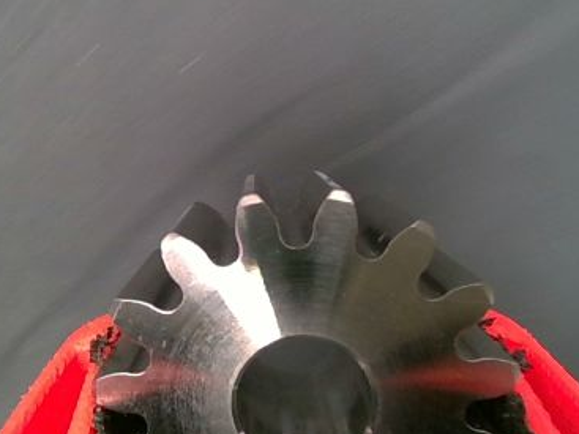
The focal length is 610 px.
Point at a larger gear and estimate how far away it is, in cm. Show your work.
Position in the image: (303, 384)
Endpoints: (147, 367), (515, 367)
Apparent size = 515 − 147 = 368 px
Real size ≈ 4.2 cm
Distance = focal length × real size ÷ apparent size = 610 × 4.2 ÷ 368 = 7.0 cm
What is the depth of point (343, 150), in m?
0.148
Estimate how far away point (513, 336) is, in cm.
8.1
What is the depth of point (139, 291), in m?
0.073
